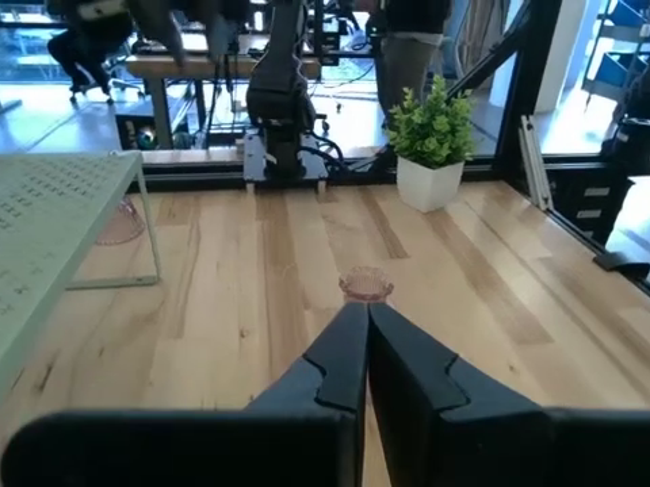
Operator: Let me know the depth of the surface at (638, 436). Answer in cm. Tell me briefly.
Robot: The estimated depth of the surface at (638, 436) from the camera is 3.5 cm.
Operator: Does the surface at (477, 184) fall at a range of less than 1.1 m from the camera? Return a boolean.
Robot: true
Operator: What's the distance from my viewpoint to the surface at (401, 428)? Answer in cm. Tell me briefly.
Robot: The depth of the surface at (401, 428) is 7.4 cm.
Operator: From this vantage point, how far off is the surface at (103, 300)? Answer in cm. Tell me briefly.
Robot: The depth of the surface at (103, 300) is 43.9 cm.
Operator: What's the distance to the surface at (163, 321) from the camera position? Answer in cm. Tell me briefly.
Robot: The surface at (163, 321) has a depth from the camera of 41.6 cm.
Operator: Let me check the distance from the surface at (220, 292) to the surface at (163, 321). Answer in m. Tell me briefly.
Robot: Straight-line distance, the surface at (220, 292) to the surface at (163, 321): 0.065 m.
